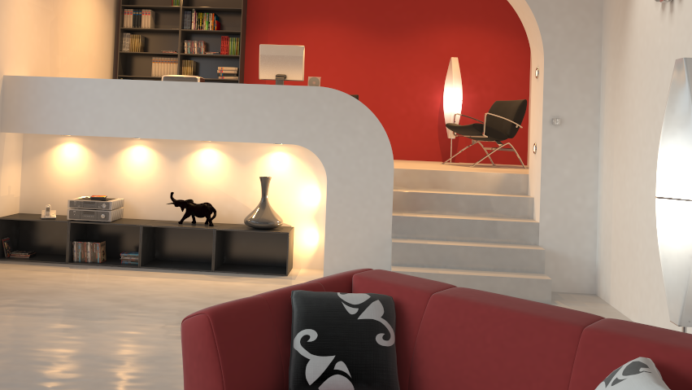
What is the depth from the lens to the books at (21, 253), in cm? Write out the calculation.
Edges: (10, 253), (35, 254)
Physical size parallel to the image plane ≈ 23.8 cm
Size in the image = √((35 - 10)² + (254 - 253)²) = 25 px
Focal length ≈ 720 px
Depth = focal length × physical size / size in the image = 720 × 23.8 / 25 = 685.4 cm
